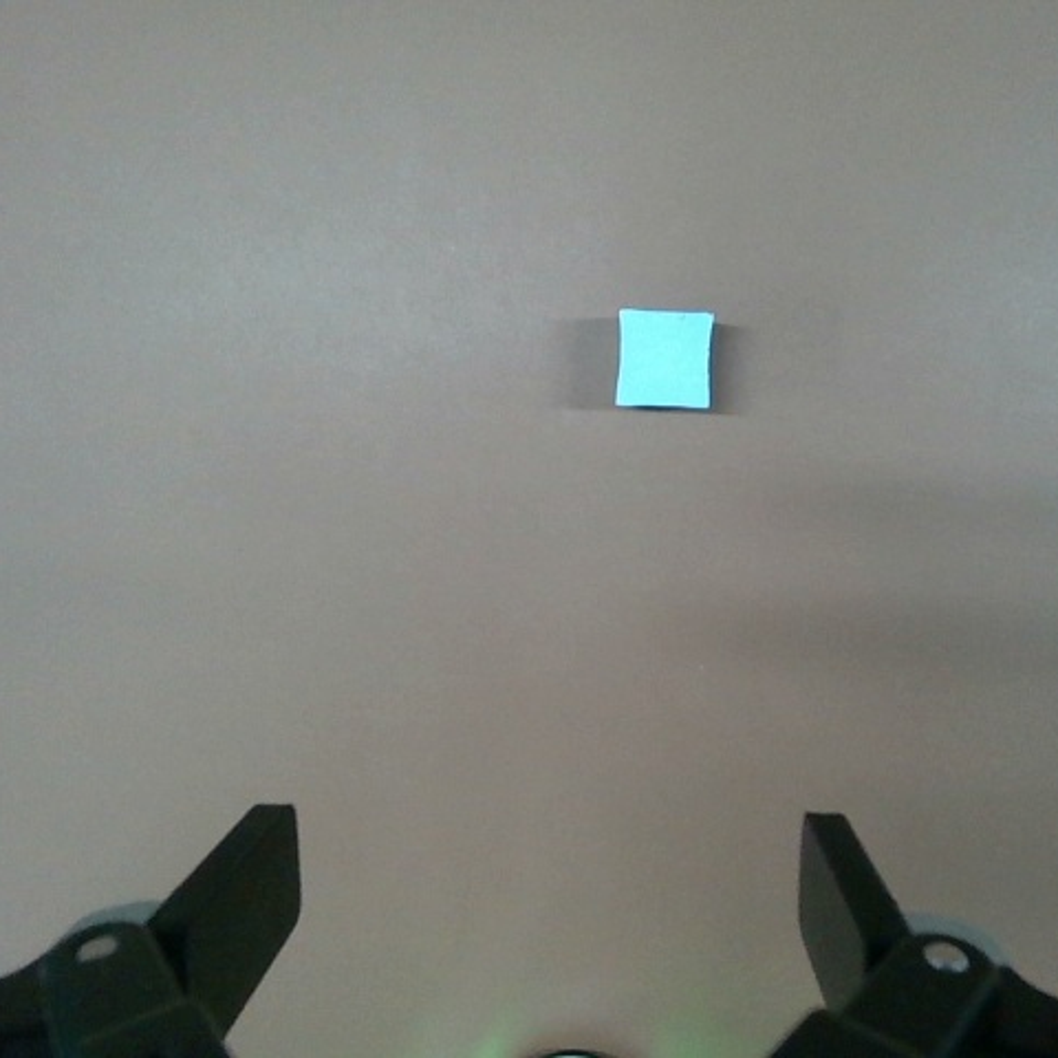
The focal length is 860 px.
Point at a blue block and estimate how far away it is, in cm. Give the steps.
Pixel: (664, 369)
Edge pixels: (663, 405), (666, 310)
Apparent size = sqrt((666 - 663)^2 + (405 - 310)^2) = 95 px
Real size ≈ 5.9 cm
Distance from the camera = focal length * real size / apparent size = 860 * 5.9 / 95 = 53.4 cm
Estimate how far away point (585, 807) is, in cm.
65.8
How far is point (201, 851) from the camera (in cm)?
67.9
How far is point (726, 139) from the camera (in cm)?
57.1
